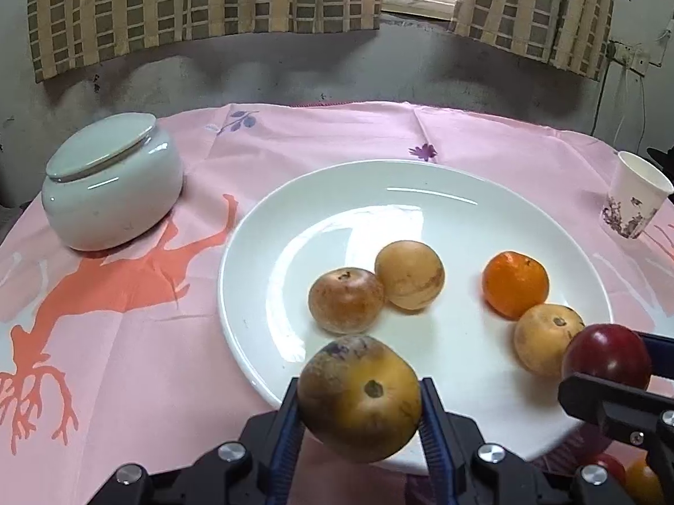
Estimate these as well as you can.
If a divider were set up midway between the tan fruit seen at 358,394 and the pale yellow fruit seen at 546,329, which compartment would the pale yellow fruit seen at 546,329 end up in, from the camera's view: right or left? right
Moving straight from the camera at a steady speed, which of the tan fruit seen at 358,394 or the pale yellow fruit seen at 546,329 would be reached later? the pale yellow fruit
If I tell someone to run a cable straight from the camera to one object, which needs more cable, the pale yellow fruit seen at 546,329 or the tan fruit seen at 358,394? the pale yellow fruit
